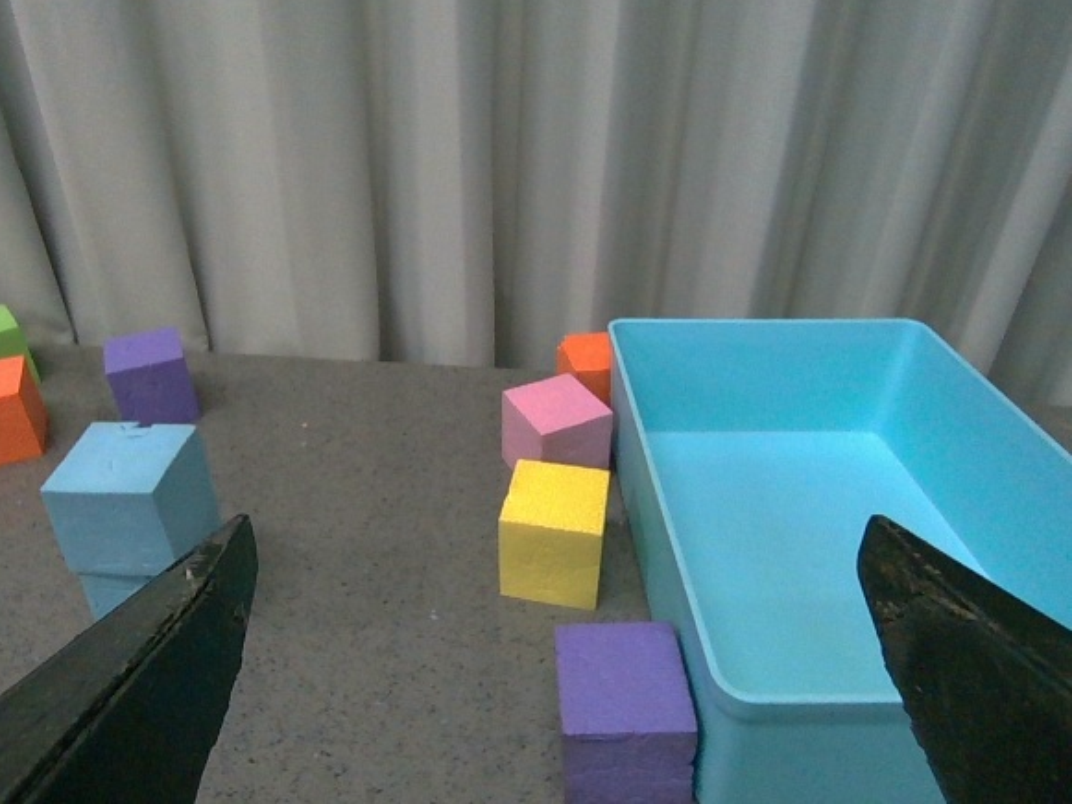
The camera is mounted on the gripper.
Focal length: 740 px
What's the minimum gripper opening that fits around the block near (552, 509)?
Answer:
~6.0 centimeters.
